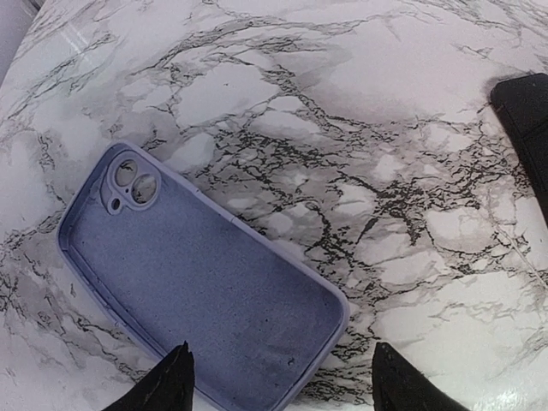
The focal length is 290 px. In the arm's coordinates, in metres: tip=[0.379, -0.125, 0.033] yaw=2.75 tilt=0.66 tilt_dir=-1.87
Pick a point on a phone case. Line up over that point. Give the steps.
Phone case: pixel (201, 282)
Spot straight below the gripper: (286, 345)
Gap right in the picture ≈ -0.038 m
Gap up in the picture ≈ 0.027 m
Picture right, in the arm's axes = (cos(yaw), sin(yaw)) = (cos(2.75), sin(2.75)) = (-0.924, 0.382)
Picture up, in the arm's axes = (-sin(yaw), cos(yaw)) = (-0.382, -0.924)
Move = gap right × picture right + gap up × picture up = -0.038 × (-0.924, 0.382) + 0.027 × (-0.382, -0.924) = (0.025, -0.039) m
New position = tip + move = (0.379, -0.125) + (0.025, -0.039) = (0.404, -0.164) m
Length of the move = √(0.025² + (-0.039)²) = 0.046 m
Lined up before the move (within 0.02 m)? 0.046 ≥ 0.02, so no
